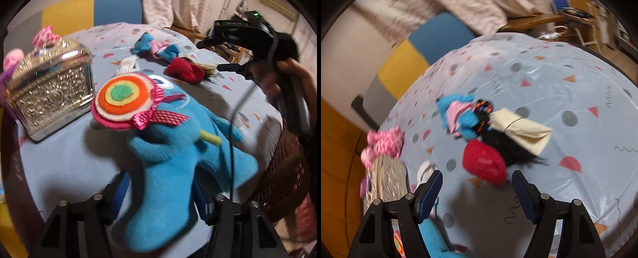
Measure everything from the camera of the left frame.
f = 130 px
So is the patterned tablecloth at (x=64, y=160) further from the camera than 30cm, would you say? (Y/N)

N

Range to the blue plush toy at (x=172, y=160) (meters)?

about 0.099m

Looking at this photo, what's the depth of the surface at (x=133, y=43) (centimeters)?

about 39.2cm

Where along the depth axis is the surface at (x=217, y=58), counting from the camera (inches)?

about 19.8in

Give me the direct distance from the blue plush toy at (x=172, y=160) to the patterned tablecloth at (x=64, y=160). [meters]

about 0.136m

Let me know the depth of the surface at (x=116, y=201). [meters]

about 0.070m

